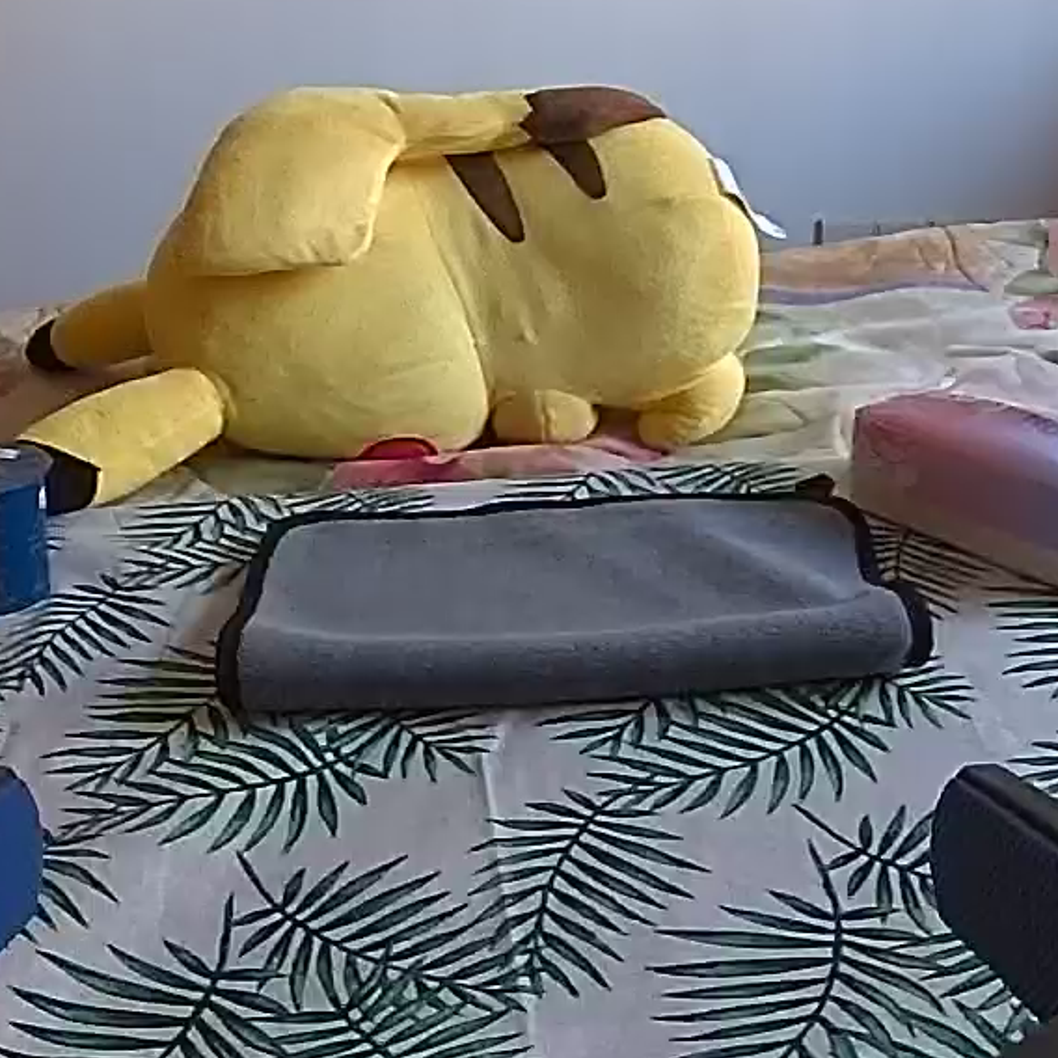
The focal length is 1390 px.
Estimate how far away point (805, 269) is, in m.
1.128
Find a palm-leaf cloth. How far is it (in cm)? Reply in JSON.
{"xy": [485, 883], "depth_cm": 45.3}
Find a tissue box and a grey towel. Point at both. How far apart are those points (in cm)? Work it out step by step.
Tissue box: pixel (1016, 487), depth ≈ 63.3 cm
Grey towel: pixel (572, 608), depth ≈ 60.6 cm
Offset across the image ≈ 22.1 cm
Depth offset = 63.3 − 60.6 = 2.7 cm
Straight-line distance = √(offset across the image² + depth offset²) = √(22.1² + 2.7²) = 22.3 cm
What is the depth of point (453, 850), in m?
0.470
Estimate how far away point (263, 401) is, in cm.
81.7
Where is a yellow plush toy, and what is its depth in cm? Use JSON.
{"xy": [447, 297], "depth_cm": 84.0}
